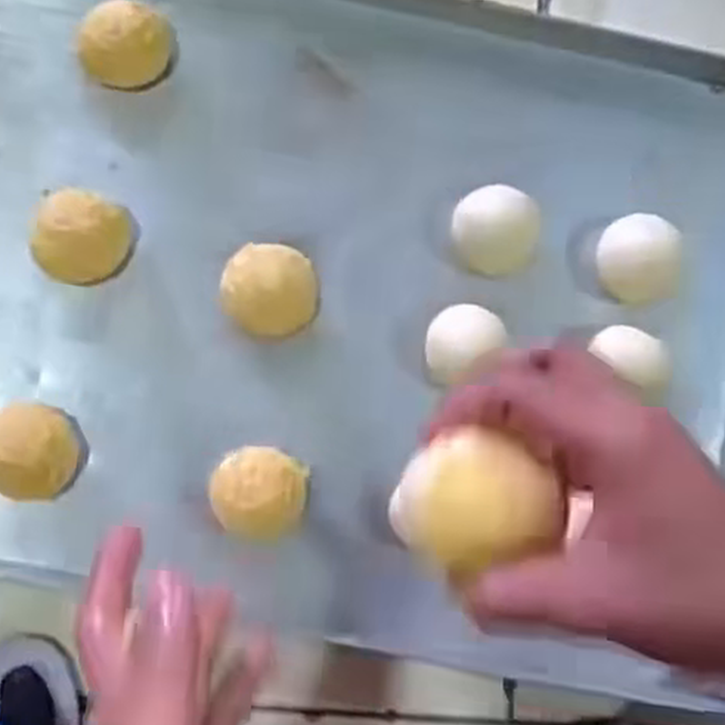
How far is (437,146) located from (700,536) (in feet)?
1.35

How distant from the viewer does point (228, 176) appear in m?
0.66

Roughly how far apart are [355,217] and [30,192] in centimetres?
22.4

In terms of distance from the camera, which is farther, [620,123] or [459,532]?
[620,123]

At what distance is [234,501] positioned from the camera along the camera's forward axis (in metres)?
0.61

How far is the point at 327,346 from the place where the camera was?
2.249ft

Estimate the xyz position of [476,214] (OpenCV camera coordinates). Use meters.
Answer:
(0.078, -0.103, 0.693)

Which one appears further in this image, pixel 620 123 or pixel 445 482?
pixel 620 123

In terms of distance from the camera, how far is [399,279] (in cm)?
69.3

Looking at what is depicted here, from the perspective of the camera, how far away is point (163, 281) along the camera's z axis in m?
0.66

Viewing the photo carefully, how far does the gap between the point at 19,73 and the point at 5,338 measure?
0.18 meters

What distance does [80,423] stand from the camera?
25.69 inches

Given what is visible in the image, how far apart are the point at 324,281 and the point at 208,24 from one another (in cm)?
19.2

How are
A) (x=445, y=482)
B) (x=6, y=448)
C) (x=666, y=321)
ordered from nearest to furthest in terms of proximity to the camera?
(x=445, y=482) → (x=6, y=448) → (x=666, y=321)

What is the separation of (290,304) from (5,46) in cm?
26.8

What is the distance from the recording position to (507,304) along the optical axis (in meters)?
0.71

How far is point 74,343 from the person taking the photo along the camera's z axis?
65.4 cm

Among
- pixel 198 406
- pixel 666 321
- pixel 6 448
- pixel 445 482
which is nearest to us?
pixel 445 482

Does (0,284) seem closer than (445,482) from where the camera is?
No

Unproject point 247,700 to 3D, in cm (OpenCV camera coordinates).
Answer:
(-4.0, 11.6, 34.0)

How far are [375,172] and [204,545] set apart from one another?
11.04 inches

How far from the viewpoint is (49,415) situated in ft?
2.01

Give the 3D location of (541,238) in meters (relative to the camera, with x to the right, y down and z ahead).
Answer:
(0.124, -0.088, 0.707)
